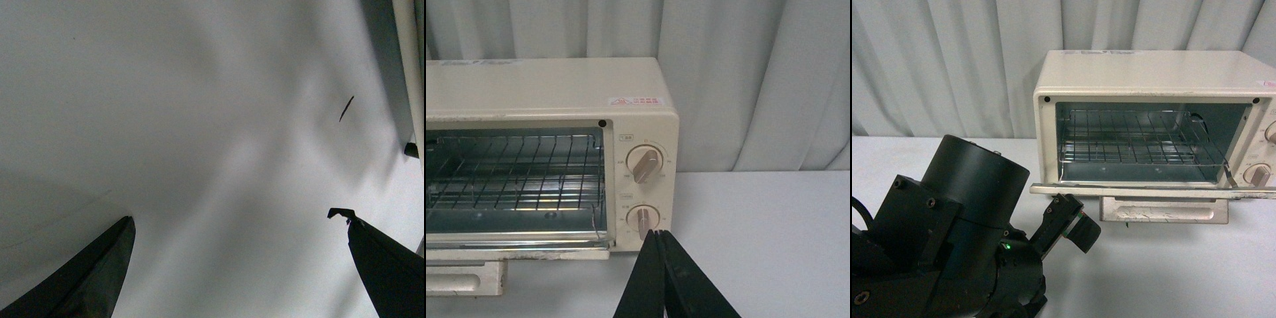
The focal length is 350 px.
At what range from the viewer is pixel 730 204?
54.9 centimetres

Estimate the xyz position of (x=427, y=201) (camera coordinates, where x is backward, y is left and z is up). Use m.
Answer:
(-0.462, 0.288, -0.059)

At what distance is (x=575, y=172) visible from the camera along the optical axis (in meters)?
0.528

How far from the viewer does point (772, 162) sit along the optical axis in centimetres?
61.4

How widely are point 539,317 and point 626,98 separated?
249 millimetres

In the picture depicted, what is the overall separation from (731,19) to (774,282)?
0.340m

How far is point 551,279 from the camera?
0.409 metres

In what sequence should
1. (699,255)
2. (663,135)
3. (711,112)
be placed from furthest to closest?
1. (711,112)
2. (699,255)
3. (663,135)

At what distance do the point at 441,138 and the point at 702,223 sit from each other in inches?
15.74

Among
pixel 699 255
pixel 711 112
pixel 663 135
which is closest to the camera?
pixel 663 135

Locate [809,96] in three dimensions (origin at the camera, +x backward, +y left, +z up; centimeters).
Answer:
(-52.5, -24.9, 9.1)

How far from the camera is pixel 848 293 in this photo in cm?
41.7

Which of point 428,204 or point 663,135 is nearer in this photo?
point 663,135

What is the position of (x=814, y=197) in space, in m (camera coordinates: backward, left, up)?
(-0.570, -0.277, -0.061)

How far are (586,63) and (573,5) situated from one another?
0.247 ft

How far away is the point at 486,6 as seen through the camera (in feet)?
1.495

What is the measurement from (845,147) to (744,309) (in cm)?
36.2

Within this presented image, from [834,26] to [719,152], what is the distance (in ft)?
0.785

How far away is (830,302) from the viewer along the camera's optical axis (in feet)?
1.327

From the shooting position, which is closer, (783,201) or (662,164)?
(662,164)

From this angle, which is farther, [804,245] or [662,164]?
[804,245]

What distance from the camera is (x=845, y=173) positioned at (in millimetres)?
632

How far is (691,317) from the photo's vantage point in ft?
0.220
